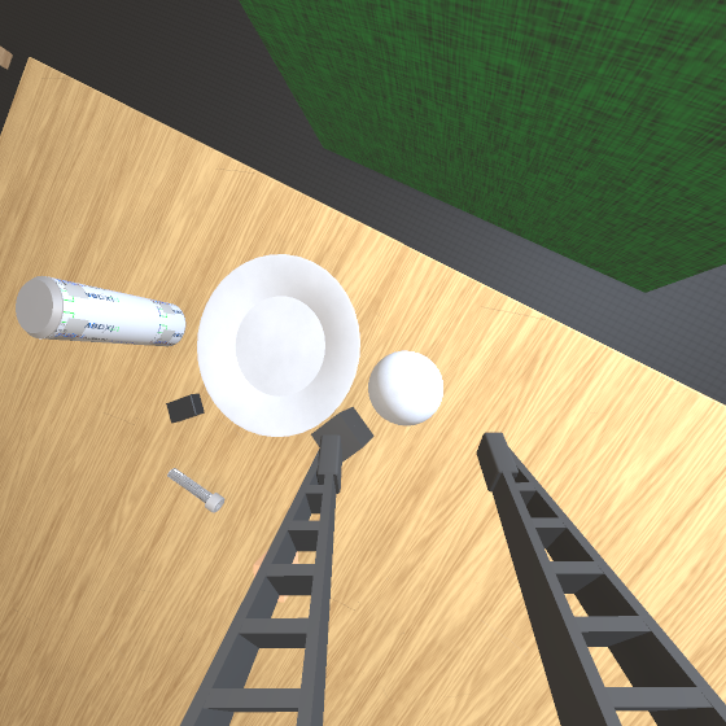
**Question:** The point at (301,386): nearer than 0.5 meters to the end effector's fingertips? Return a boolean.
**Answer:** true

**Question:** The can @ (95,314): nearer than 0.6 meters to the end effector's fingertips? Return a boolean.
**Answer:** true

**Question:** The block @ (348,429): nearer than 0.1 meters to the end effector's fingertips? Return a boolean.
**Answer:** false

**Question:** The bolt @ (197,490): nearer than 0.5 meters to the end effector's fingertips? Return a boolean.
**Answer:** true

